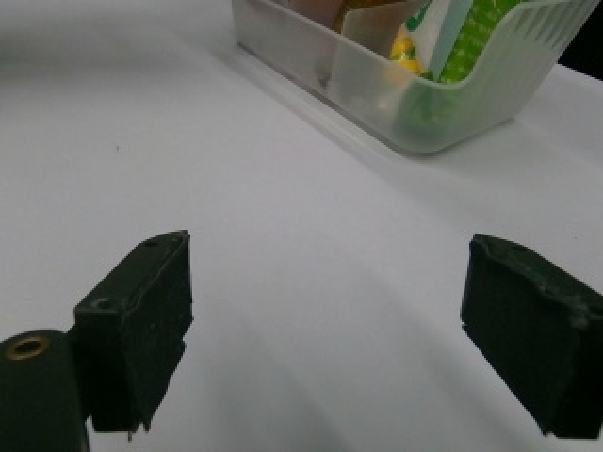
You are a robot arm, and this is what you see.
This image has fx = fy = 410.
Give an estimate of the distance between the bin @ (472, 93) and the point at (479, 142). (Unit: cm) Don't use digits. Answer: Six centimetres
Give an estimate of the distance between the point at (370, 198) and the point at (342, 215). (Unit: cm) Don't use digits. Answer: Two centimetres
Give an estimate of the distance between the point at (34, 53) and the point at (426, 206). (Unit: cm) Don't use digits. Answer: Thirty-one centimetres
